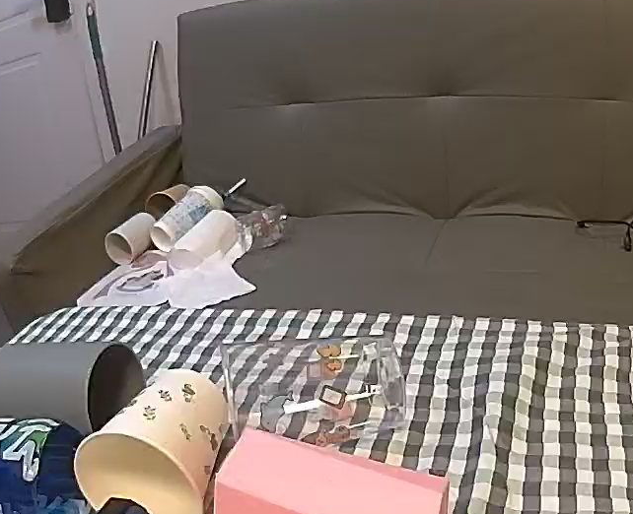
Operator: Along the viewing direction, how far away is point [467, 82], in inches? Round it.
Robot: The camera is 42 inches from point [467, 82].
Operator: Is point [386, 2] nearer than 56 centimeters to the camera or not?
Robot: Nope.
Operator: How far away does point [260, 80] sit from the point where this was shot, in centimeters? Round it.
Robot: About 121 centimeters from the camera.
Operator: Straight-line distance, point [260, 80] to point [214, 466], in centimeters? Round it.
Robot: It comes to 102 centimeters.
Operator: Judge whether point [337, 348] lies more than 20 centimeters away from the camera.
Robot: Yep.
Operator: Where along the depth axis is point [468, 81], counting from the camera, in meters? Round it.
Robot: 1.06 meters from the camera.
